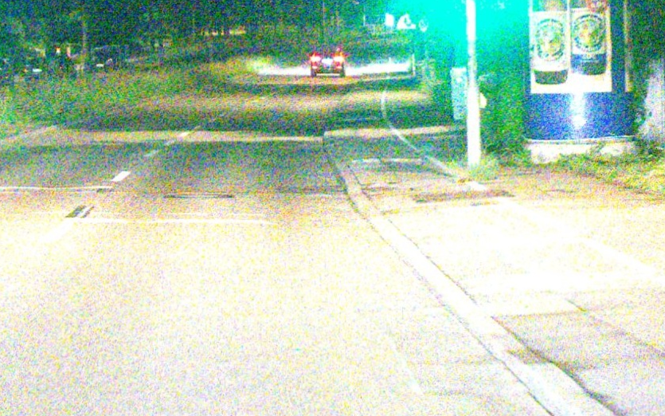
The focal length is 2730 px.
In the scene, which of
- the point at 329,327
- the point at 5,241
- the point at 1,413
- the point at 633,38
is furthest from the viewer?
the point at 633,38

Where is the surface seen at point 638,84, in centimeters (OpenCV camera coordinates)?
(395, -159, 3547)

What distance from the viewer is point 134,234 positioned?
24.7m

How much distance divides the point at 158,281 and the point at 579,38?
55.7ft

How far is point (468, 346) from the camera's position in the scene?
49.9 feet

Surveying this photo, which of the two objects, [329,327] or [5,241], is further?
[5,241]

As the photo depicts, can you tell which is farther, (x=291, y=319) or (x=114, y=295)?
(x=114, y=295)

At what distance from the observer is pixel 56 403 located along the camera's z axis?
1247cm

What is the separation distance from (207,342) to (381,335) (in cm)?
105

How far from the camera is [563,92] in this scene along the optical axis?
35598 millimetres

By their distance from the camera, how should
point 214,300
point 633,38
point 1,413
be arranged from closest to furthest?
point 1,413, point 214,300, point 633,38

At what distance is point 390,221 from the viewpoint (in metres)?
26.8

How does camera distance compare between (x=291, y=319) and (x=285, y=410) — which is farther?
(x=291, y=319)

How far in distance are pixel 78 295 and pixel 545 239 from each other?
17.4 ft

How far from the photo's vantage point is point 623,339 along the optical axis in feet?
47.7

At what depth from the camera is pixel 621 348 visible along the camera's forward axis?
556 inches

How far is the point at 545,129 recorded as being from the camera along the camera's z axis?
132ft

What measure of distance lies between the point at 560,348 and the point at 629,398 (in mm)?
2395

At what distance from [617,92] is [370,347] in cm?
2048

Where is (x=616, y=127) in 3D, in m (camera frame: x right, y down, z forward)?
(3.65, -1.03, 35.36)

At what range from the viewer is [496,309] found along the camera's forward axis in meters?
16.7

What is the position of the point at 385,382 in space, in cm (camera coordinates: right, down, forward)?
(26, 85, 1358)

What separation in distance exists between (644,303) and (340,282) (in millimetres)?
3251
